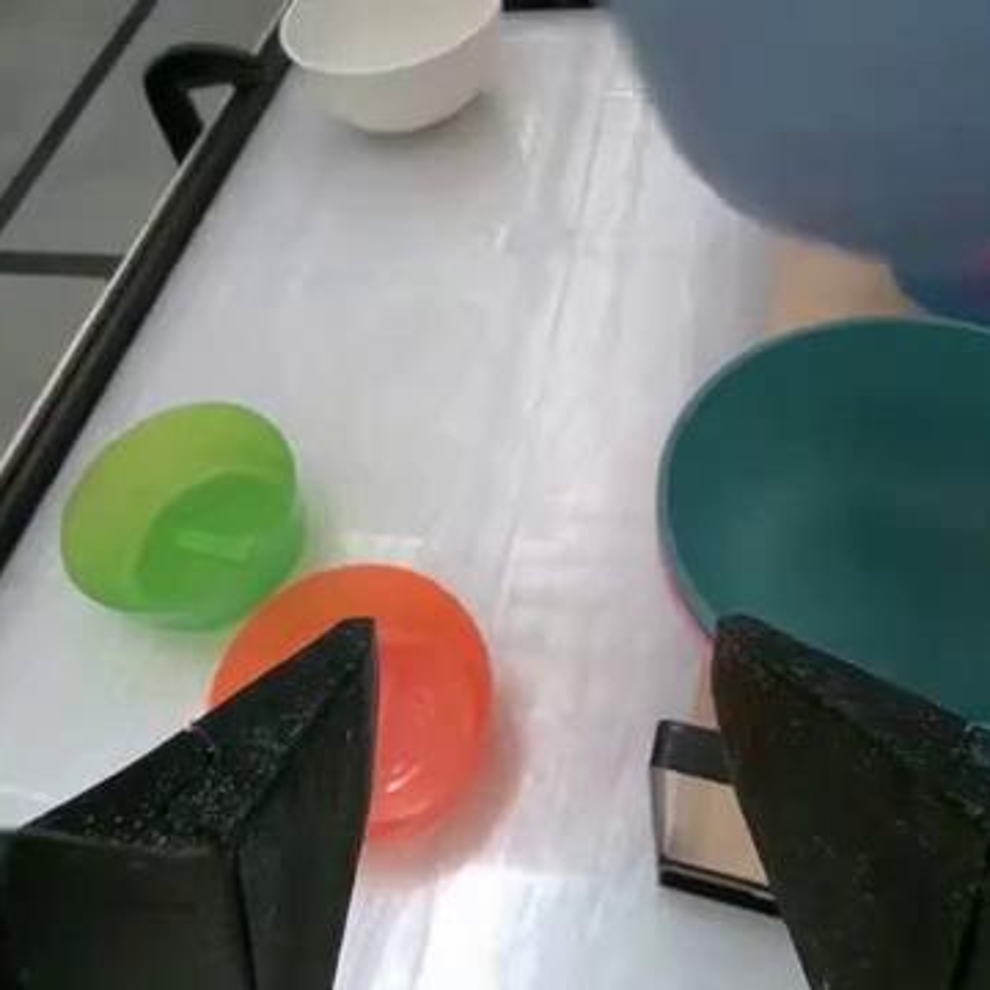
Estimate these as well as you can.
Camera view: the teal bowl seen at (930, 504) left or right of the gripper?
Right
Measured only along the gripper's pointing direction, how far away from the fingertips is the teal bowl?
7.4 in
